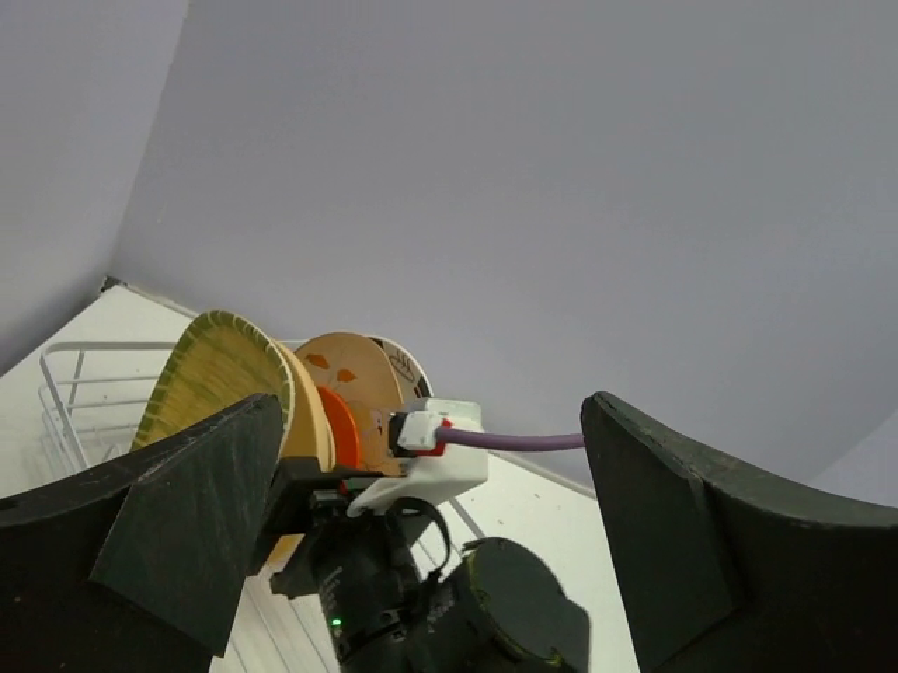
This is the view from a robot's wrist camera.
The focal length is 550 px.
The gap between the jaw tips and the tan plate at (344, 363) is about 426 millimeters.
